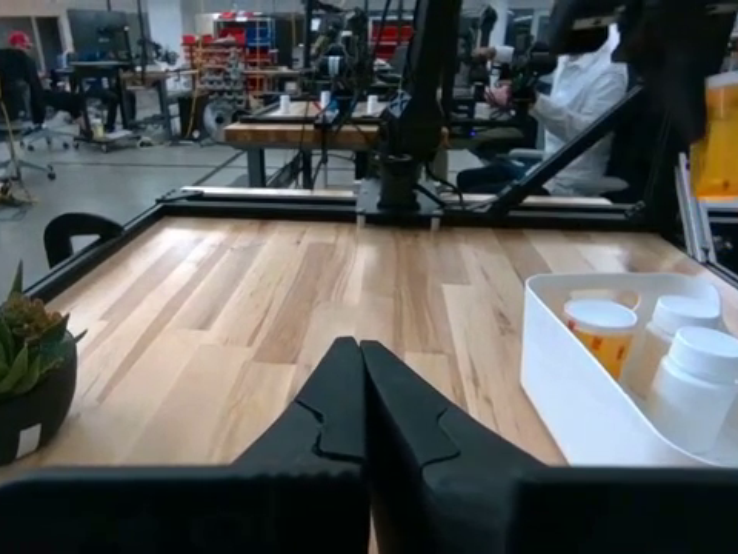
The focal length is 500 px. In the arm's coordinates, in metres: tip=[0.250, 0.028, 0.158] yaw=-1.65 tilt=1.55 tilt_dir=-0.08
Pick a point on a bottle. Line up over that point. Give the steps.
Bottle: at (695, 382)
Going straight down, the gripper lands: below the picture
Error right in the picture ≈ 0.212 m
Error up in the picture ≈ 0.158 m
Picture right, in the arm's axes = (cos(yaw), sin(yaw)) = (cos(-1.65), sin(-1.65)) = (-0.079, -0.997)
Picture up, in the arm's axes = (-sin(yaw), cos(yaw)) = (0.997, -0.079)
Move = error right * picture right + error up * picture up = 0.212 * (-0.079, -0.997) + 0.158 * (0.997, -0.079) = (0.141, -0.224) m
Target = tip + move = (0.250, 0.028) + (0.141, -0.224) = (0.391, -0.196) m
Distance to move = sqrt(0.141^2 + (-0.224)^2) = 0.265 m
Already lined up (within 0.02 m)? 0.265 >= 0.02, so no
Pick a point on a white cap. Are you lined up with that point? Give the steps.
White cap: at (709, 354)
Going straight down, the gripper lands: below the picture
Error right in the picture ≈ 0.216 m
Error up in the picture ≈ 0.160 m
Picture right, in the arm's axes = (cos(yaw), sin(yaw)) = (cos(-1.65), sin(-1.65)) = (-0.079, -0.997)
Picture up, in the arm's axes = (-sin(yaw), cos(yaw)) = (0.997, -0.079)
Move = error right * picture right + error up * picture up = 0.216 * (-0.079, -0.997) + 0.160 * (0.997, -0.079) = (0.142, -0.228) m
Target = tip + move = (0.250, 0.028) + (0.142, -0.228) = (0.392, -0.200) m
Distance to move = sqrt(0.142^2 + (-0.228)^2) = 0.269 m
Lined up (within 0.02 m)? 0.269 >= 0.02, so no
